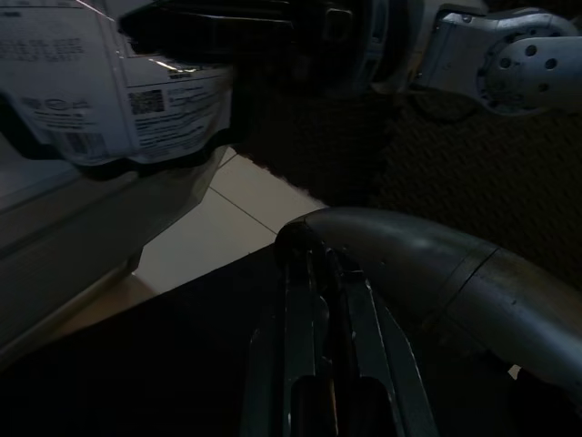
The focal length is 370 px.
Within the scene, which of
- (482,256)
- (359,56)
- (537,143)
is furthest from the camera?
(537,143)

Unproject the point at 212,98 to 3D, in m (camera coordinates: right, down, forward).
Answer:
(-0.042, -0.060, 0.190)

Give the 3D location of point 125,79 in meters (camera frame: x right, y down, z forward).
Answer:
(-0.076, -0.062, 0.166)

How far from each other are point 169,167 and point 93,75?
62 mm

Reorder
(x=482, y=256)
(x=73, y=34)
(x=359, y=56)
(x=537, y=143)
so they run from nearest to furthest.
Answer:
1. (x=73, y=34)
2. (x=359, y=56)
3. (x=482, y=256)
4. (x=537, y=143)

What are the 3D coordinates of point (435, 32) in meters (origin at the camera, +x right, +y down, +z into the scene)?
(0.080, -0.105, 0.211)

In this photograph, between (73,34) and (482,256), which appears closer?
(73,34)

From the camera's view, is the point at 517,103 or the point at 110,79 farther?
the point at 517,103

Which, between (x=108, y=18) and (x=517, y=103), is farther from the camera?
(x=517, y=103)

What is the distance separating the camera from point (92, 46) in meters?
0.157

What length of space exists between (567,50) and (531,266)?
6.53 inches

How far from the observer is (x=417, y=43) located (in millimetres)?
212

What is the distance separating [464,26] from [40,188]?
267mm

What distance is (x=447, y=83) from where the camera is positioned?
232 mm

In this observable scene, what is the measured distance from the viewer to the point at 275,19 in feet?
0.568

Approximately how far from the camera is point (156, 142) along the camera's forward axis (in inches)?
7.54

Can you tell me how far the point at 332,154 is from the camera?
2.949 ft

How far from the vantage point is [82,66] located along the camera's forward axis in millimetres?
160

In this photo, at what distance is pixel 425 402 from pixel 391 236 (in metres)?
0.278

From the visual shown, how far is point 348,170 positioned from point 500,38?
0.693 meters

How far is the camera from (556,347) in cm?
25.5

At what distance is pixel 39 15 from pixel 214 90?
7.4 cm

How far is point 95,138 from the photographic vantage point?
7.14 inches
